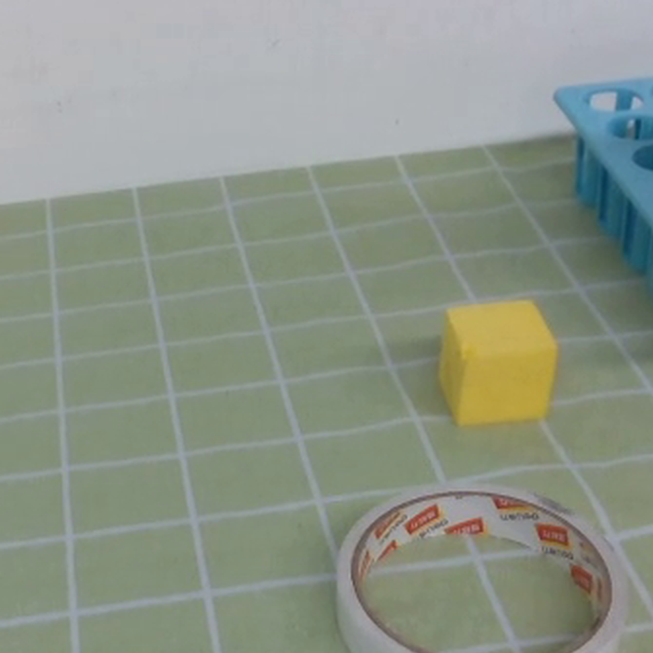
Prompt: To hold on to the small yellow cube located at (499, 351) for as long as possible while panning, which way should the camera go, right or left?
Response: right

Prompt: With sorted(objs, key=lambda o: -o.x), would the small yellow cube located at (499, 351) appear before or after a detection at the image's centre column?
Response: before

